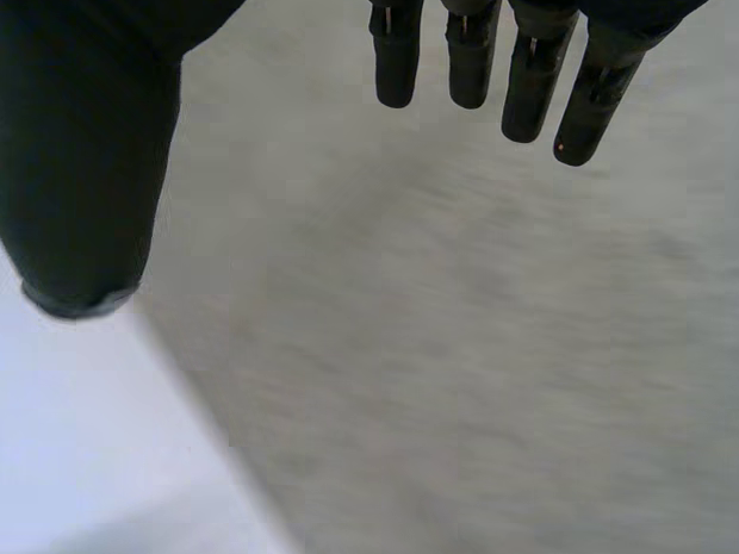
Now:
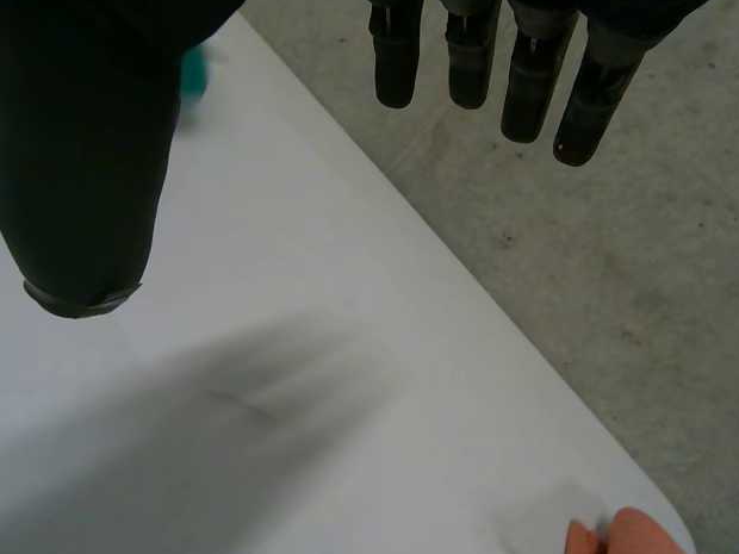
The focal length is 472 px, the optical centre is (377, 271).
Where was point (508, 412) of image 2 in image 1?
out of view
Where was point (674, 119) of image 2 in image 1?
[473, 345]
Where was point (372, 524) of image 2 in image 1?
out of view
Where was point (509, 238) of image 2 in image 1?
[307, 461]
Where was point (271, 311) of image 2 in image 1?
out of view
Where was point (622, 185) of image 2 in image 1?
[426, 410]
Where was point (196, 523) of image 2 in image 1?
out of view
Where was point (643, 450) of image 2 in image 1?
out of view
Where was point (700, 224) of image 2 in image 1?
[502, 462]
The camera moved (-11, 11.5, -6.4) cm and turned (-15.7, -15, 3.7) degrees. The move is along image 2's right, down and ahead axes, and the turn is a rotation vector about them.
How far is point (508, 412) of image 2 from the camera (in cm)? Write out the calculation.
In image 1: out of view, so can't triangulate
Depth by eye: about 46.6 cm
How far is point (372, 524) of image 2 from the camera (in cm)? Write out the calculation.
In image 1: out of view, so can't triangulate
Depth by eye: about 25.9 cm
